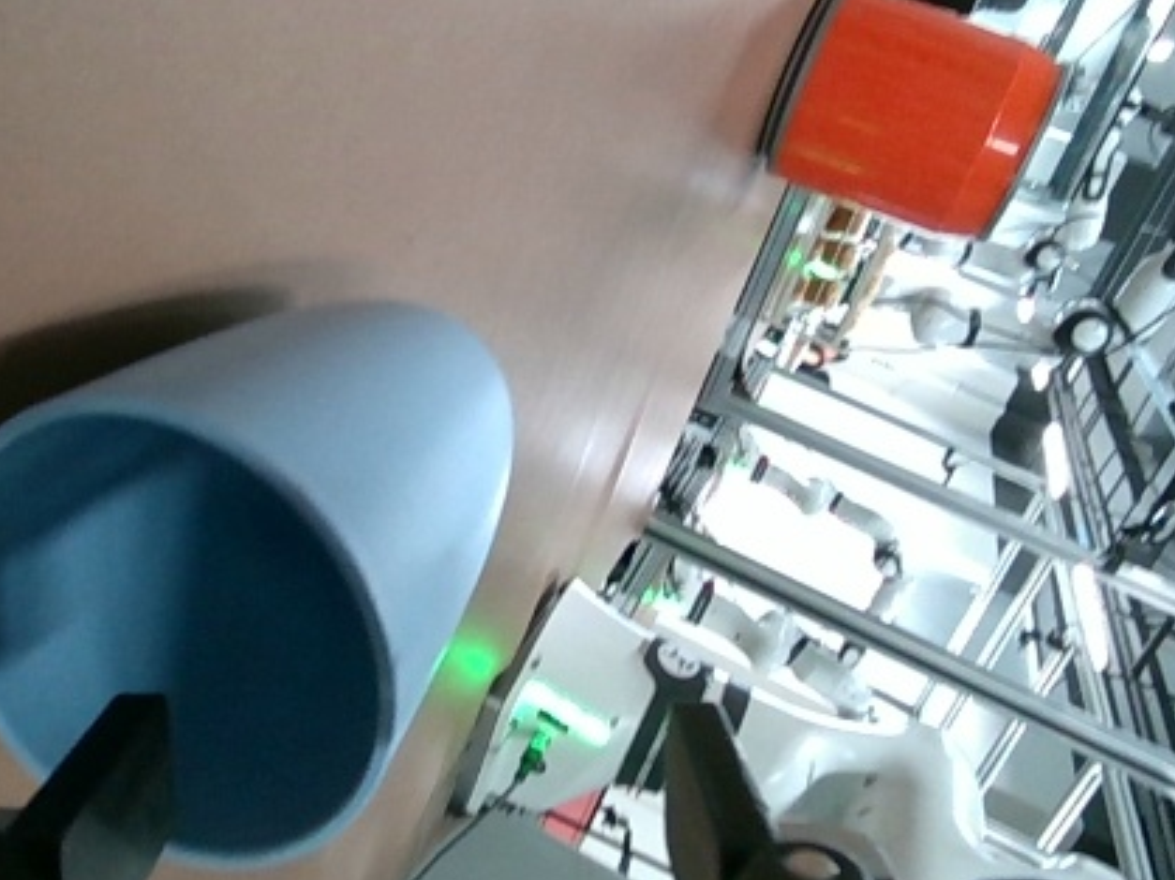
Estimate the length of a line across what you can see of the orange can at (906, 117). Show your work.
Real span ≈ 17.1 cm
Endpoints: (874, 210), (944, 11)
Span in pixels = sqrt((944 - 874)^2 + (210 - 11)^2) = 211 px
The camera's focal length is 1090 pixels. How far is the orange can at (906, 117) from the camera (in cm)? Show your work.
Distance from the camera = focal length * real span / span in pixels = 1090 * 17.1 / 211 = 88.3 cm
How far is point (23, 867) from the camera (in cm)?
11.2
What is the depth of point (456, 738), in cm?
76.9
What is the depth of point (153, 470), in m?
0.21
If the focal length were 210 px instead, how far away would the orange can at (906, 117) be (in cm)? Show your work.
Distance from the camera = focal length * real span / span in pixels = 210 * 17.1 / 211 = 17.0 cm
